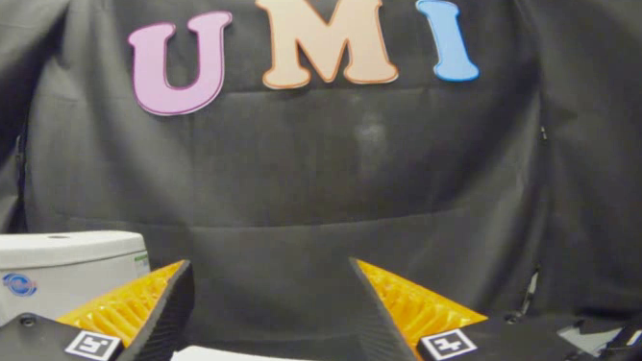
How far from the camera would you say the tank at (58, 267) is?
0.361 meters
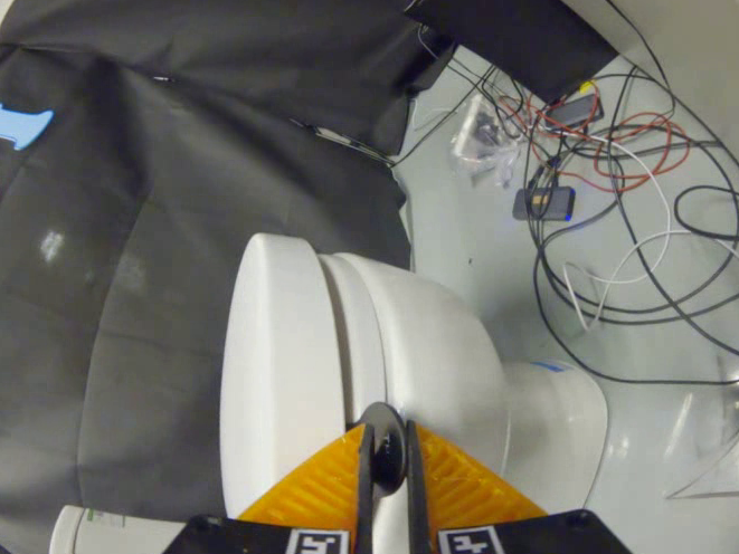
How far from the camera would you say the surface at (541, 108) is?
0.570 meters
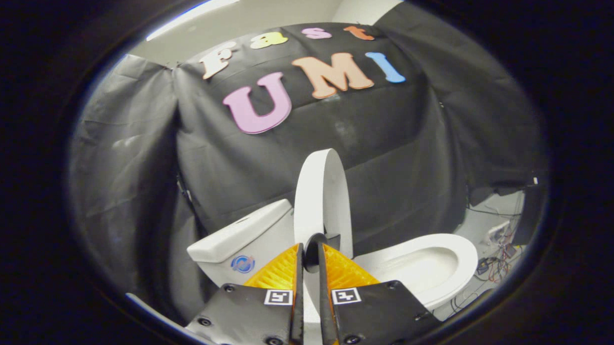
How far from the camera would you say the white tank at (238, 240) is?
0.273 meters
